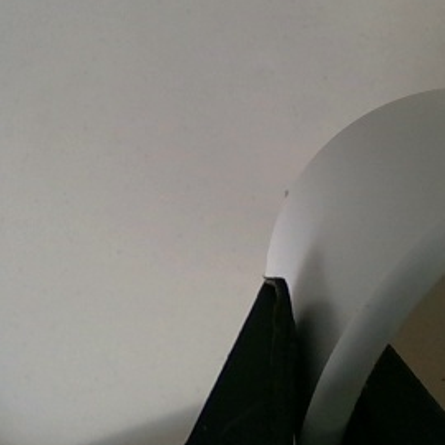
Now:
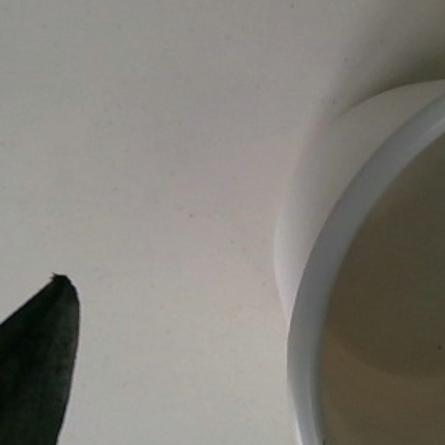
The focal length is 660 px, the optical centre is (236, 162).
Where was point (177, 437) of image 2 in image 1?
[118, 343]
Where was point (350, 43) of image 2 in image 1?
[291, 27]
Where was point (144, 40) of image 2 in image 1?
[122, 8]
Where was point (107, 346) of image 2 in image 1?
[67, 261]
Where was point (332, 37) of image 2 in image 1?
[277, 20]
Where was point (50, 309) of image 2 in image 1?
on the gripper
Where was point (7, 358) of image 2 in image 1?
on the gripper
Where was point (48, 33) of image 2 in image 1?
out of view
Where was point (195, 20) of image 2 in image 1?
out of view
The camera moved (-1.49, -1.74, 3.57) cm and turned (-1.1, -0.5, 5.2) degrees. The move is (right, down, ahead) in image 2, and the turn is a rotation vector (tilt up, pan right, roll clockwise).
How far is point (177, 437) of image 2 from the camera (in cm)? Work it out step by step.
Match in image 1: (118, 343)
Lens distortion: small
With the camera's turn undone = (118, 343) rotated by (1.1, 0.5, -5.2) degrees = (141, 339)
Parallax in y = 339 − 437 = -98 px
Pixels from centre = 339 − 162 = 177 px
Depth = (focal length × move down − pixels from centre × move ahead) / parallax = (660 × (-1.74) − 177 × 3.57) / (-98) = (-1148.4 − 631.89) / (-98) = -1780.29 / (-98) = 18.2 cm
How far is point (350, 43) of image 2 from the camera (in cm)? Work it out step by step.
Match in image 1: (291, 27)
Lens distortion: small
With the camera's turn undone = (291, 27) rotated by (1.1, 0.5, -5.2) degrees = (284, 9)
Parallax in x = 284 − 350 = -66 px
Pixels from centre = 284 − 236 = 48 px
Depth = (focal length × move right − pixels from centre × move ahead) / parallax = (660 × (-1.49) − 48 × 3.57) / (-66) = (-983.4 − 171.36) / (-66) = -1154.76 / (-66) = 17.5 cm
